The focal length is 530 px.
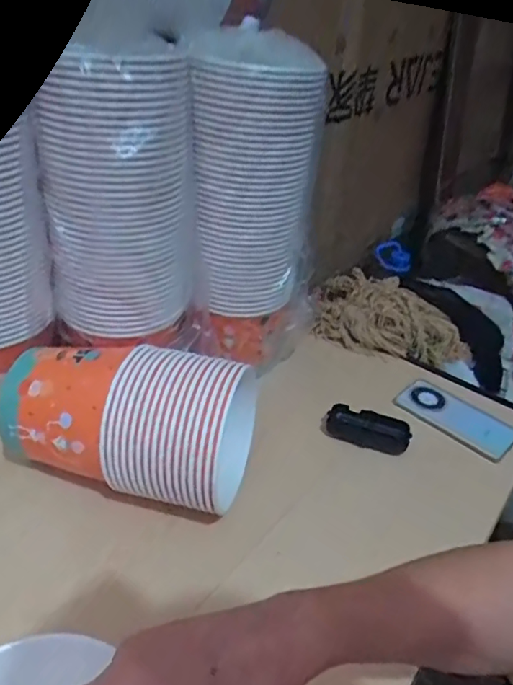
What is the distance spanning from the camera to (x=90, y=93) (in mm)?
495

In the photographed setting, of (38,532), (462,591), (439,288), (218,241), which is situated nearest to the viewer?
(462,591)

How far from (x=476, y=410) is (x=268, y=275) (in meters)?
0.380

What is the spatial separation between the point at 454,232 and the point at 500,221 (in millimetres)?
148

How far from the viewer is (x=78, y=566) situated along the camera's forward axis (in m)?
0.545

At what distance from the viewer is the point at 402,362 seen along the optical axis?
88.3 centimetres

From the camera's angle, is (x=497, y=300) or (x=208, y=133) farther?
(x=497, y=300)

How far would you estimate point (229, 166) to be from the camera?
613 millimetres

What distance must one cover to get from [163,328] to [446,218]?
117.9 centimetres

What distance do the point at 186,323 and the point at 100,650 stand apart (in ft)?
1.317

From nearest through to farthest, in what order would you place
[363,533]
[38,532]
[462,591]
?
[462,591] < [38,532] < [363,533]

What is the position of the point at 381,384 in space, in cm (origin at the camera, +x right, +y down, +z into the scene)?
(20.4, 6.9, 87.3)

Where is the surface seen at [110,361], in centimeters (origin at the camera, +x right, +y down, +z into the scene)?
(-15.9, 2.1, 58.2)

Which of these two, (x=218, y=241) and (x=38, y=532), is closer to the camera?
(x=38, y=532)

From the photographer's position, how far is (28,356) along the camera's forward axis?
0.607 metres

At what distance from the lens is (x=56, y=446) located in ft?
1.853

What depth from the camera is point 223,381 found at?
1.934 ft

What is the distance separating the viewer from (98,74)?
49.5 cm

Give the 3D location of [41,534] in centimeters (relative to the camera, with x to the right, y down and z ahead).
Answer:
(-22.8, 20.4, 56.8)

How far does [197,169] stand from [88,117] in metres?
0.142

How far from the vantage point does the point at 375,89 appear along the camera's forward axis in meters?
1.299

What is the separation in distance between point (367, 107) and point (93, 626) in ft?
4.243

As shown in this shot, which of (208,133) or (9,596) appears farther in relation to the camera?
(208,133)
